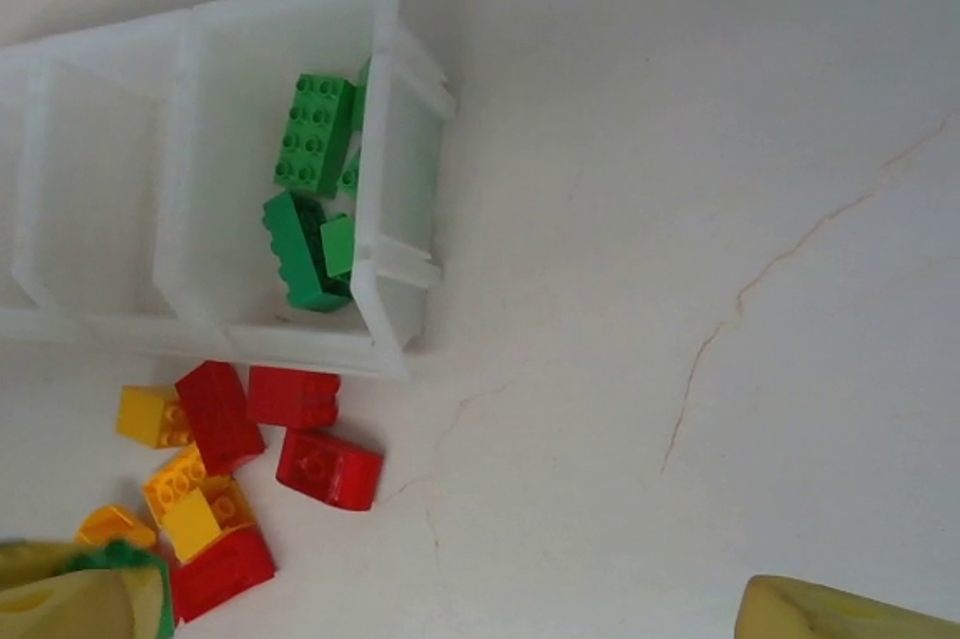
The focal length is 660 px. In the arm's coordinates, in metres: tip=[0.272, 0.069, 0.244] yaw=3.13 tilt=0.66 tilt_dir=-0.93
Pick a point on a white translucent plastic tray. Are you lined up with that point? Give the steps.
White translucent plastic tray: at (98, 160)
Spot straight below the gripper: (646, 463)
Gap right in the picture ≈ -0.325 m
Gap up in the picture ≈ 0.182 m
Picture right, in the arm's axes = (cos(yaw), sin(yaw)) = (cos(3.13), sin(3.13)) = (-1.000, 0.012)
Picture up, in the arm's axes = (-sin(yaw), cos(yaw)) = (-0.012, -1.000)
Move = gap right × picture right + gap up × picture up = -0.325 × (-1.000, 0.012) + 0.182 × (-0.012, -1.000) = (0.323, -0.186) m
Goal = tip + move = (0.272, 0.069) + (0.323, -0.186) = (0.595, -0.117) m
Length of the move = √(0.323² + (-0.186)²) = 0.373 m
Lined up (within 0.02 m)? 0.373 ≥ 0.02, so no
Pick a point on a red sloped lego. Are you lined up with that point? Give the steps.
Red sloped lego: at (208, 392)
Spot straight below the gripper: (646, 463)
Gap right in the picture ≈ -0.249 m
Gap up in the picture ≈ 0.034 m
Picture right, in the arm's axes = (cos(yaw), sin(yaw)) = (cos(3.13), sin(3.13)) = (-1.000, 0.012)
Picture up, in the arm's axes = (-sin(yaw), cos(yaw)) = (-0.012, -1.000)
Move = gap right × picture right + gap up × picture up = -0.249 × (-1.000, 0.012) + 0.034 × (-0.012, -1.000) = (0.249, -0.037) m
Goal = tip + move = (0.272, 0.069) + (0.249, -0.037) = (0.521, 0.032) m
Length of the move = √(0.249² + (-0.037)²) = 0.252 m
Lined up (within 0.02 m)? 0.252 ≥ 0.02, so no
